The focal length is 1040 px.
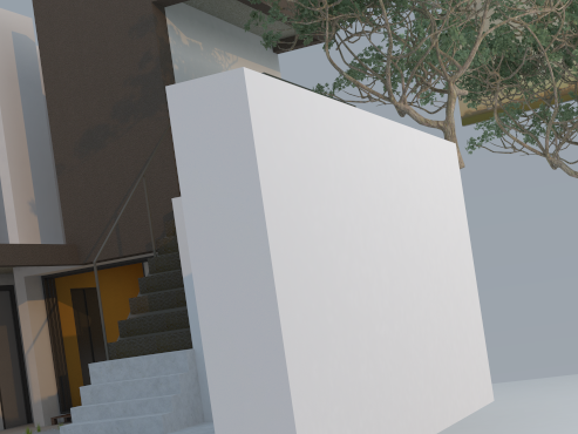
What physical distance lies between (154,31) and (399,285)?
6.85 metres

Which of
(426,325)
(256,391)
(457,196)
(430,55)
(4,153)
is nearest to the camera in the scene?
(256,391)

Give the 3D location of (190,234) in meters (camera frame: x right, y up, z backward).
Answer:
(-0.54, -0.10, -5.70)

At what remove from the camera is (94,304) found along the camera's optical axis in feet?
51.1

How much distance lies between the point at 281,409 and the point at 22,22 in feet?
36.6

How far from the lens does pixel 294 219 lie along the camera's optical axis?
586 cm

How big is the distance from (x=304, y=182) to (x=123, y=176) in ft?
24.5

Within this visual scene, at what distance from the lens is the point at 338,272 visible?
6316mm

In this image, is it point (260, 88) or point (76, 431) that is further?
point (76, 431)

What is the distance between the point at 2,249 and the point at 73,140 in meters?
1.99

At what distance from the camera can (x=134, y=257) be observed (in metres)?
13.7

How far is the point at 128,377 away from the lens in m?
10.4

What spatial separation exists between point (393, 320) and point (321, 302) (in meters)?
1.22

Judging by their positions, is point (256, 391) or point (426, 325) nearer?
point (256, 391)

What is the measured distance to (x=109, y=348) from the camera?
10909mm

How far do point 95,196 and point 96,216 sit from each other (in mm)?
254

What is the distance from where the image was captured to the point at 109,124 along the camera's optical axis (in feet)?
43.7

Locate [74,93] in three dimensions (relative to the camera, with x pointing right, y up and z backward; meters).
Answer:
(-2.73, 1.57, -13.56)

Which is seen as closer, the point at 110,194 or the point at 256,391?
the point at 256,391

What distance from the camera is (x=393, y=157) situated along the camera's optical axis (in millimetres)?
7679

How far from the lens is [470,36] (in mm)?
16024

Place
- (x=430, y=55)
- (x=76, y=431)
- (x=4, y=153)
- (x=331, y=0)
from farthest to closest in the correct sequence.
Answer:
(x=4, y=153), (x=430, y=55), (x=331, y=0), (x=76, y=431)

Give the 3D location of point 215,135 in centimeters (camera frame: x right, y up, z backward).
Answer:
(-40, 44, -566)
